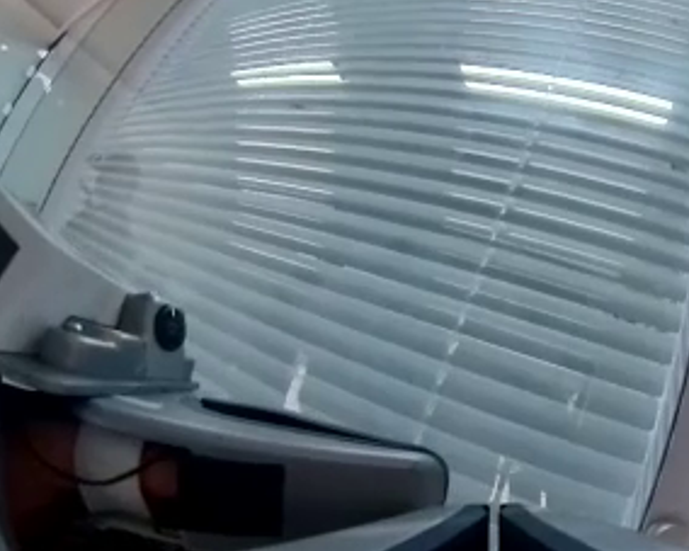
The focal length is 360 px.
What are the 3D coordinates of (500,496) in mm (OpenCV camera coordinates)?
(92, 145, 197)

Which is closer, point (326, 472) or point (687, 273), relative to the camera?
point (326, 472)

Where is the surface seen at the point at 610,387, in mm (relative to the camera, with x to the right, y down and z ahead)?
(165, 71, 183)

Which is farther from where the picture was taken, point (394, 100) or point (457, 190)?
point (394, 100)

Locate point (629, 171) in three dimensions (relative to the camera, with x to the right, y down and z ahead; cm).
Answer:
(21.1, -9.1, 22.3)

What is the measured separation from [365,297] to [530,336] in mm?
135

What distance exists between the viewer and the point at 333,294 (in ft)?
1.047

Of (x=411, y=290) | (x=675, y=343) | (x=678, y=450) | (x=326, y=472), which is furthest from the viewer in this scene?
(x=411, y=290)

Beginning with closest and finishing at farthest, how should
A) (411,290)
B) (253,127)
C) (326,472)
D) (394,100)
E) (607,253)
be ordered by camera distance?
(326,472) → (607,253) → (411,290) → (394,100) → (253,127)

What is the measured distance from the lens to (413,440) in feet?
0.793

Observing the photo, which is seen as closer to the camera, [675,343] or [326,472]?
[326,472]

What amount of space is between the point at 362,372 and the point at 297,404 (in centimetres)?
6.5

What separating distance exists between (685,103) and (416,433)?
361 mm

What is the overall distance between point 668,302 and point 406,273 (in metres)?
0.199

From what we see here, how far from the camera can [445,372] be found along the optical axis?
0.247 meters

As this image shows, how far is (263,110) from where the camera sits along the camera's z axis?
0.474 metres

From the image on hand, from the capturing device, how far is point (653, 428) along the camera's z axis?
15.8 cm

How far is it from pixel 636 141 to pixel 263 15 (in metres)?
0.623

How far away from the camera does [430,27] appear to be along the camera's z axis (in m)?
0.393

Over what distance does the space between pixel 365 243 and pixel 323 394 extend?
0.421 ft

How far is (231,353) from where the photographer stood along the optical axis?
0.358m

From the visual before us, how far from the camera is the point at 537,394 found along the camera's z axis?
0.682 ft

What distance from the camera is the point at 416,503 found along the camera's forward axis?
0.318ft
